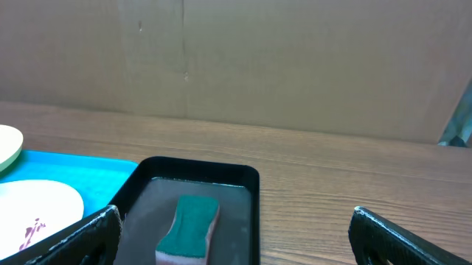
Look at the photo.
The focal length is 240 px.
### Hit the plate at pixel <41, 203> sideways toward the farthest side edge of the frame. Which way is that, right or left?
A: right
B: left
A: right

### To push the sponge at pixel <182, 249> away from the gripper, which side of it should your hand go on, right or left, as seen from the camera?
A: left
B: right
B: right

